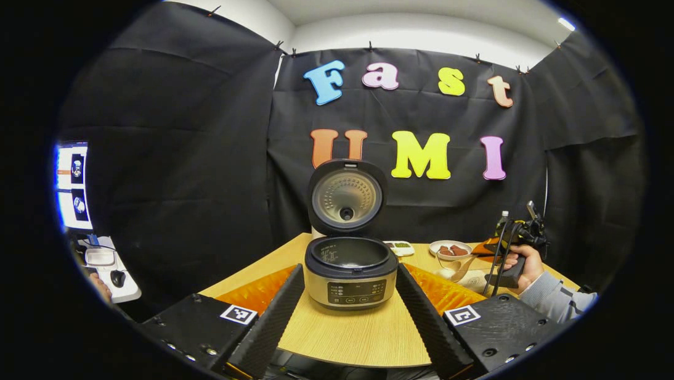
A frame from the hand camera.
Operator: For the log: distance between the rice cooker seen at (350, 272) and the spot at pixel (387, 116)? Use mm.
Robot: Approx. 932 mm
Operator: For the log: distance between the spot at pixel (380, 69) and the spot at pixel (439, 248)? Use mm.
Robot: Approx. 1186 mm
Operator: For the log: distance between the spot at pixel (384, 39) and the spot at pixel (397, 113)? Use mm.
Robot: Approx. 741 mm
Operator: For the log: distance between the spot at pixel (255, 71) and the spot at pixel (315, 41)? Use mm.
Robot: Approx. 604 mm
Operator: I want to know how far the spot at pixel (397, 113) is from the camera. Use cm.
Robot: Approx. 98.4 cm
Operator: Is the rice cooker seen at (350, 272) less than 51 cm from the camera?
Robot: Yes
